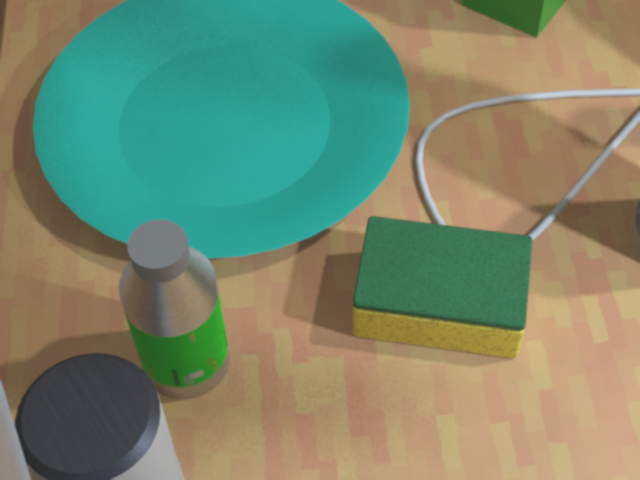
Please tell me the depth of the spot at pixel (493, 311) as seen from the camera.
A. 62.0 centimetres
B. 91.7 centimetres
A.

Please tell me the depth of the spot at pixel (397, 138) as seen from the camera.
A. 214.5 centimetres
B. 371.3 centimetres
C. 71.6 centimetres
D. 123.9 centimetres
C.

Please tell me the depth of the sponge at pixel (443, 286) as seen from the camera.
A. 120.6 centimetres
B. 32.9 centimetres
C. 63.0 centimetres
C.

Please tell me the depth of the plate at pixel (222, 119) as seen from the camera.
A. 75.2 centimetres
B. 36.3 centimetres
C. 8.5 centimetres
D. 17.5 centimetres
A.

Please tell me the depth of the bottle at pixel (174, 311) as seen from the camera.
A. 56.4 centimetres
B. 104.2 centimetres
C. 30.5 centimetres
A.

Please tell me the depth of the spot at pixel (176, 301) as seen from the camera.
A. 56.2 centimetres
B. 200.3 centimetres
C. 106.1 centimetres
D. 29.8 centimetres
A.

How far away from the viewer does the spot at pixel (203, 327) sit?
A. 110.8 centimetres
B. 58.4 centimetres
B.

